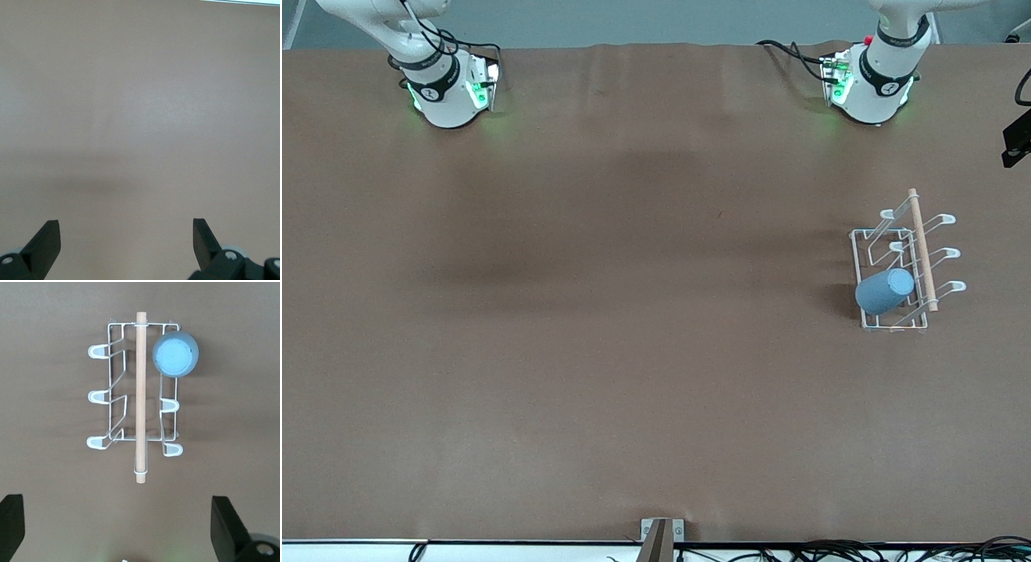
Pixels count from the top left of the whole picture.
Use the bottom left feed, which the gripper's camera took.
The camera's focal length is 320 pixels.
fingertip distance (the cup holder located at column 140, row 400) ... 299 millimeters.
